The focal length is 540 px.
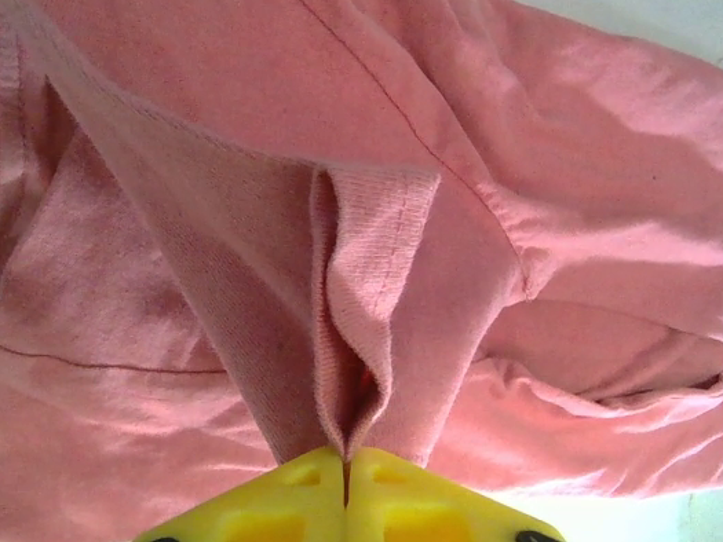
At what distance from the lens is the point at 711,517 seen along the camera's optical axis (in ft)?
1.319

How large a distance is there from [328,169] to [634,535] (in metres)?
0.389

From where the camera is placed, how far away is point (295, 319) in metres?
0.106

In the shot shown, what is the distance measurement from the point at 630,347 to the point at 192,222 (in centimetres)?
28.3

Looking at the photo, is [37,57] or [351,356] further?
[37,57]

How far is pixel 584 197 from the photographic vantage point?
255mm

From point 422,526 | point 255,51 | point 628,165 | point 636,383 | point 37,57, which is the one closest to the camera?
point 422,526

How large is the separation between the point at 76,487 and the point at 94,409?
0.044 meters

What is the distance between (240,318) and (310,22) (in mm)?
123

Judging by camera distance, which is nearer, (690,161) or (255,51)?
(255,51)

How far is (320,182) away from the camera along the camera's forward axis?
0.094 meters

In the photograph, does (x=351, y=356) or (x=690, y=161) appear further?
(x=690, y=161)

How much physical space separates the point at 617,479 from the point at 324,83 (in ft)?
0.911

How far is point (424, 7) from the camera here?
0.666ft

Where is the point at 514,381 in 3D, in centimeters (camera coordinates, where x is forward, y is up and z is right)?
(26.8, -5.4, 7.5)

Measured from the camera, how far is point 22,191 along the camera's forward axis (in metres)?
0.167

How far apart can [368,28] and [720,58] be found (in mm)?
210

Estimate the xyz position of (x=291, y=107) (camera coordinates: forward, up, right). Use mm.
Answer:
(187, 56, -24)

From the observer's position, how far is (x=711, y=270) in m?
0.319

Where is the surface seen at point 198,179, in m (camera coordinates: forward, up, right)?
(0.115, 0.020, -0.035)

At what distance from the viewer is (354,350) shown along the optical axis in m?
0.098

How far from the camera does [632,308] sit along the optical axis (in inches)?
12.20

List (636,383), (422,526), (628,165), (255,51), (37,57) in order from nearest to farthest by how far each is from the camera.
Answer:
(422,526)
(37,57)
(255,51)
(628,165)
(636,383)
